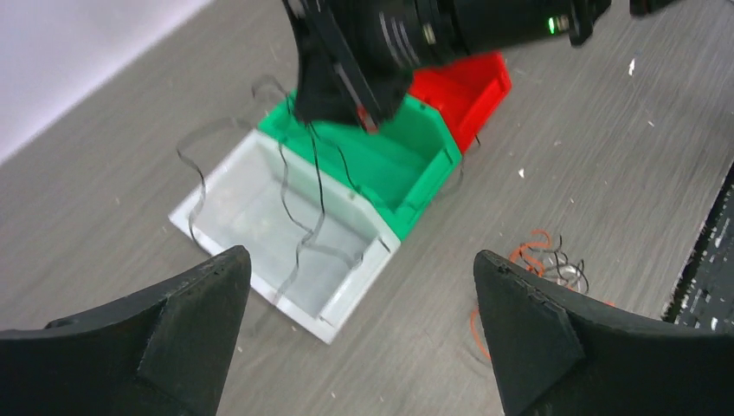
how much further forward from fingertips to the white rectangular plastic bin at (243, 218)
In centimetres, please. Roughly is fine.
18

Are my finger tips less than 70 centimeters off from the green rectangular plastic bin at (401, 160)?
Yes

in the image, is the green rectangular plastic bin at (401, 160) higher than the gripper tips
Yes

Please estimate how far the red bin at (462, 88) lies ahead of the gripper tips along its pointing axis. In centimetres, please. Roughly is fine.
35

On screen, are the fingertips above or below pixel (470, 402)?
Above

